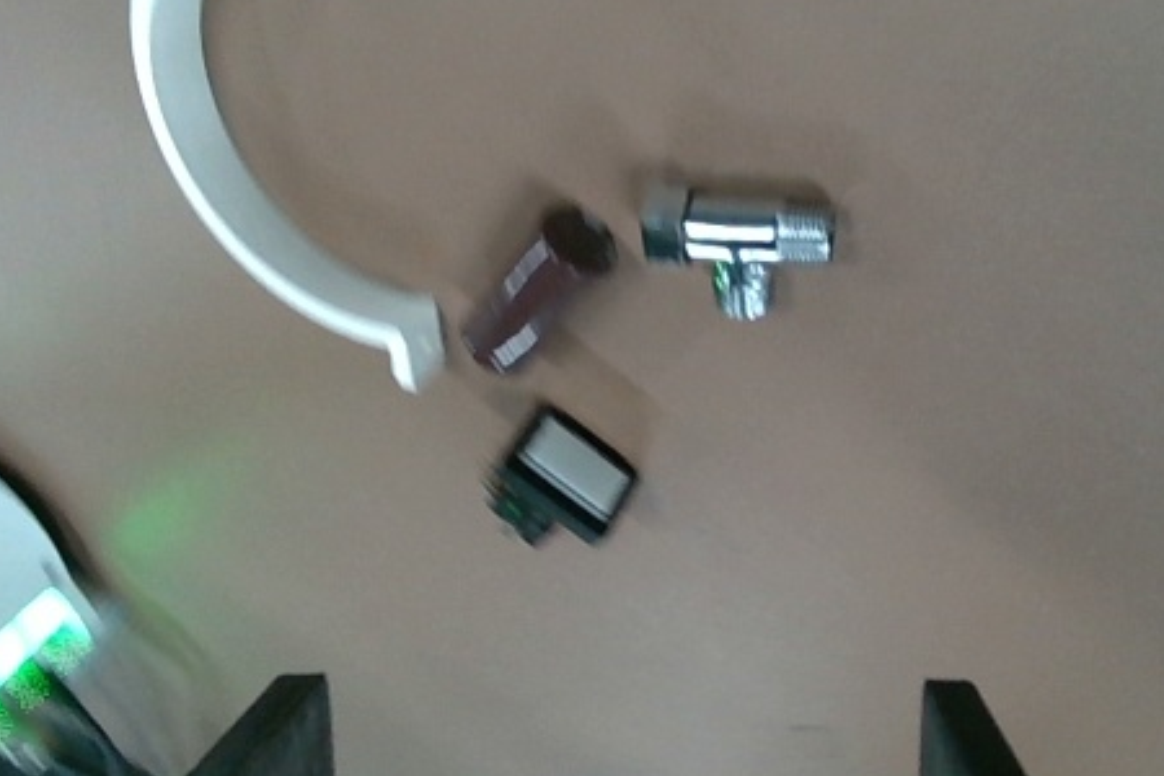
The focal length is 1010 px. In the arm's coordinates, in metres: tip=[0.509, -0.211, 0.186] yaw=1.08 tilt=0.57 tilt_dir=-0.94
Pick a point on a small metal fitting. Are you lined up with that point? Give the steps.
Small metal fitting: at (746, 239)
Going straight down, the gripper lands at: (803, 247)
Offset right in the image ≈ -0.017 m
Offset up in the image ≈ 0.001 m
Image right, in the arm's axes = (cos(yaw), sin(yaw)) = (cos(1.08), sin(1.08)) = (0.471, 0.882)
Image up, in the arm's axes = (-sin(yaw), cos(yaw)) = (-0.882, 0.471)
Move = offset right * image right + offset up * image up = -0.017 * (0.471, 0.882) + 0.001 * (-0.882, 0.471) = (-0.009, -0.015) m
Target = tip + move = (0.509, -0.211) + (-0.009, -0.015) = (0.500, -0.226) m
Length of the move = sqrt((-0.009)^2 + (-0.015)^2) = 0.017 m
Lined up (within 0.02 m)? 0.017 < 0.02, so yes
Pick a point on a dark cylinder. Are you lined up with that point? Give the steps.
Dark cylinder: at (567, 254)
Going straight down, the gripper lands at: (803, 247)
Offset right in the image ≈ -0.074 m
Offset up in the image ≈ -0.009 m
Image right, in the arm's axes = (cos(yaw), sin(yaw)) = (cos(1.08), sin(1.08)) = (0.471, 0.882)
Image up, in the arm's axes = (-sin(yaw), cos(yaw)) = (-0.882, 0.471)
Move = offset right * image right + offset up * image up = -0.074 * (0.471, 0.882) + (-0.009) * (-0.882, 0.471) = (-0.027, -0.070) m
Target = tip + move = (0.509, -0.211) + (-0.027, -0.070) = (0.482, -0.281) m
Length of the move = sqrt((-0.027)^2 + (-0.070)^2) = 0.075 m
Lined up (within 0.02 m)? 0.075 >= 0.02, so no
